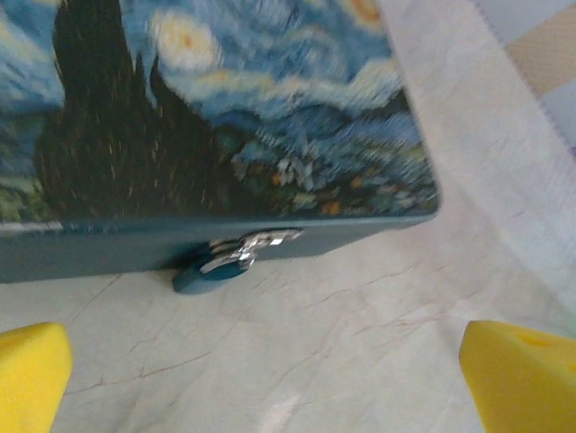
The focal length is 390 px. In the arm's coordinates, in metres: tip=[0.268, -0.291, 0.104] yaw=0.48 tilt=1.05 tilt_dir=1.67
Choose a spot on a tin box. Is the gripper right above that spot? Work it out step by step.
Tin box: at (199, 86)
Spot straight below the gripper: (154, 366)
Error right in the picture ≈ -0.020 m (measured parallel to the ground, though from here the point appears right of the landing spot)
Error up in the picture ≈ 0.074 m
Picture right, in the arm's axes = (cos(yaw), sin(yaw)) = (cos(0.48), sin(0.48)) = (0.887, 0.462)
Picture up, in the arm's axes = (-sin(yaw), cos(yaw)) = (-0.462, 0.887)
Move = error right * picture right + error up * picture up = -0.020 * (0.887, 0.462) + 0.074 * (-0.462, 0.887) = (-0.052, 0.056) m
Target = tip + move = (0.268, -0.291) + (-0.052, 0.056) = (0.216, -0.235) m
Distance to move = sqrt((-0.052)^2 + 0.056^2) = 0.076 m
Lined up (within 0.02 m)? 0.076 >= 0.02, so no
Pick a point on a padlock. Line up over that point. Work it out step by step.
Padlock: at (216, 269)
Spot straight below the gripper: (154, 366)
Error right in the picture ≈ 0.011 m
Error up in the picture ≈ 0.034 m
Picture right, in the arm's axes = (cos(yaw), sin(yaw)) = (cos(0.48), sin(0.48)) = (0.887, 0.462)
Picture up, in the arm's axes = (-sin(yaw), cos(yaw)) = (-0.462, 0.887)
Move = error right * picture right + error up * picture up = 0.011 * (0.887, 0.462) + 0.034 * (-0.462, 0.887) = (-0.006, 0.035) m
Target = tip + move = (0.268, -0.291) + (-0.006, 0.035) = (0.262, -0.256) m
Distance to move = sqrt((-0.006)^2 + 0.035^2) = 0.036 m
Lined up before moving (within 0.02 m)? 0.036 >= 0.02, so no
